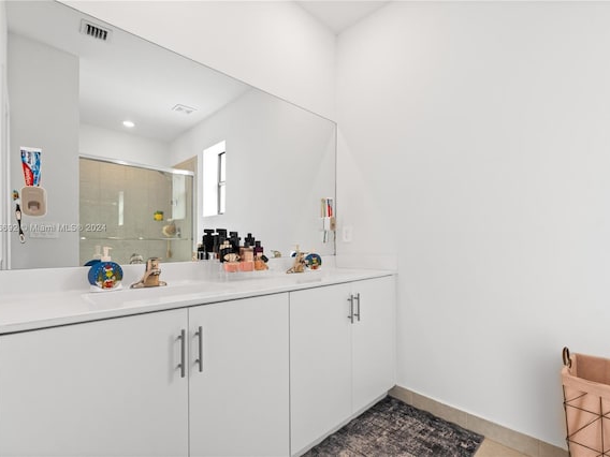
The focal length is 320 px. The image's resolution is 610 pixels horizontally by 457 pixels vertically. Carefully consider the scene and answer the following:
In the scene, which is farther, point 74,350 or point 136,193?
point 136,193

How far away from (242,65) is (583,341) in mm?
2155

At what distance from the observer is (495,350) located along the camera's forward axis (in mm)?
1561

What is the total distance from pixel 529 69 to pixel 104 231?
206 cm

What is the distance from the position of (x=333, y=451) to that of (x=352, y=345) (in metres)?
0.46

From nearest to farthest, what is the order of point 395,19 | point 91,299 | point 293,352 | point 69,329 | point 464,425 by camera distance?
1. point 69,329
2. point 91,299
3. point 293,352
4. point 464,425
5. point 395,19

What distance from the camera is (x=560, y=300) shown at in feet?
4.54

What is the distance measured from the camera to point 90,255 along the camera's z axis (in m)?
1.30

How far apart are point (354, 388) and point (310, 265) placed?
0.74m

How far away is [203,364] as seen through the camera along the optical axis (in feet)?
3.41

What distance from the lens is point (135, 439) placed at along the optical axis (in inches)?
35.3

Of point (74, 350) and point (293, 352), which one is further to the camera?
point (293, 352)

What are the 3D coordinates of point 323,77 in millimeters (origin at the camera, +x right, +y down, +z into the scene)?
(142, -1115, 2345)

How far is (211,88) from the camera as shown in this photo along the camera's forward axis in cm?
169

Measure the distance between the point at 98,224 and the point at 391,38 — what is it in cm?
203

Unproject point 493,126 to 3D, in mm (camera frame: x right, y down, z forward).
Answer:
(964, -523, 1598)

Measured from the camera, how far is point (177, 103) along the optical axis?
1581 mm

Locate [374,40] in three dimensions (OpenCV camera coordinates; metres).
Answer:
(0.48, -1.30, 2.17)

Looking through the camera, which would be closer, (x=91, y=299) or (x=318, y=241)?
(x=91, y=299)

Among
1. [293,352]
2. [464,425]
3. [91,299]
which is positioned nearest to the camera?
[91,299]

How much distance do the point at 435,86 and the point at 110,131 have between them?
171cm

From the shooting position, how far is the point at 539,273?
56.8 inches

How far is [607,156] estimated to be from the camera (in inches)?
50.3
